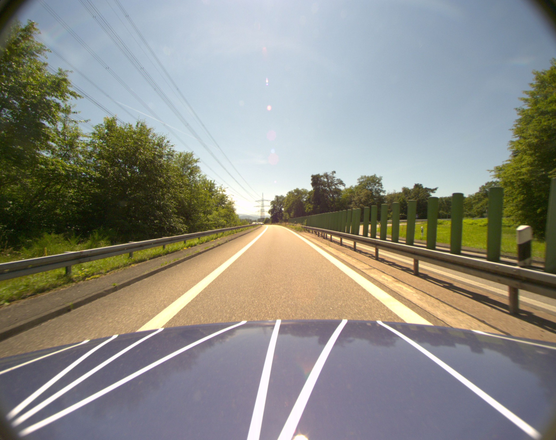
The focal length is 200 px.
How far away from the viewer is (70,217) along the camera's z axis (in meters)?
13.6

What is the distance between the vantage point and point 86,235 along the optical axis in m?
12.8

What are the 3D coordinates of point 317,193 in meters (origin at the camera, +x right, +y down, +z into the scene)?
(11.74, -8.90, 60.34)

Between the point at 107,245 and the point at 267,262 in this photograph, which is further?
the point at 107,245

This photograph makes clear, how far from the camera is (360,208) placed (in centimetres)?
5839

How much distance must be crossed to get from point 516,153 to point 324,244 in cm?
2128

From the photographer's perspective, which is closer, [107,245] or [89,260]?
[89,260]

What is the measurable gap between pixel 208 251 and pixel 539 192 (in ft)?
78.2

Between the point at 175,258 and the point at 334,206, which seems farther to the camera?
the point at 334,206

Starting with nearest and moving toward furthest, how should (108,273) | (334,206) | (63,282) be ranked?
(63,282), (108,273), (334,206)

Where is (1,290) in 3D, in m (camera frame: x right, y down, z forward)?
(-4.80, 1.18, 3.38)

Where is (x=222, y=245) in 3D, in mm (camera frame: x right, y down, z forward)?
(-3733, 1502, 12810)

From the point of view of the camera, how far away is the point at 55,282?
4629 millimetres

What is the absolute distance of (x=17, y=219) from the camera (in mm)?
11251

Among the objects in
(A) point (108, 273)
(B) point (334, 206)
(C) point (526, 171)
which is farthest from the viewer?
(B) point (334, 206)

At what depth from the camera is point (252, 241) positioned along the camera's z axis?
51.9 feet

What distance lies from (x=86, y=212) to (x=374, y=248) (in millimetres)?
17545

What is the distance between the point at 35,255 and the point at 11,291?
206 inches

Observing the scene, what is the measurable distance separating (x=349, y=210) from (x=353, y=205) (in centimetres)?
220

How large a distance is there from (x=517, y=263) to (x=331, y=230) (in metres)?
8.34

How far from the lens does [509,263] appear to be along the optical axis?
8.54 metres

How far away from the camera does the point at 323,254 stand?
31.0 ft

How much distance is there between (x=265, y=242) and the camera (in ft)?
46.8
